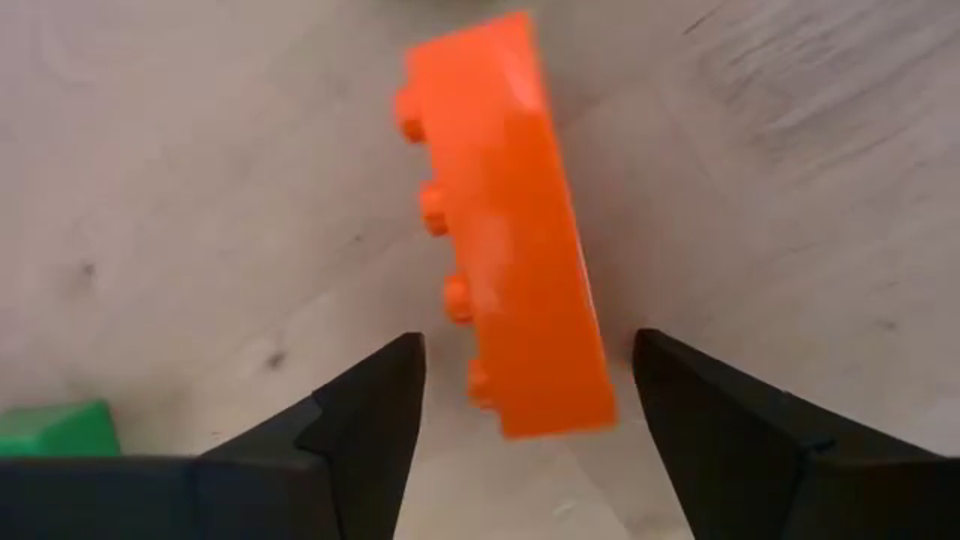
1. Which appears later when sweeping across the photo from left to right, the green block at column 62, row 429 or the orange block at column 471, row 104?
the orange block
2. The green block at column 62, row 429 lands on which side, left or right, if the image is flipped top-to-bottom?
left
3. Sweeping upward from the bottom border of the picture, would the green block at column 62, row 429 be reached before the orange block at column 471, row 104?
yes
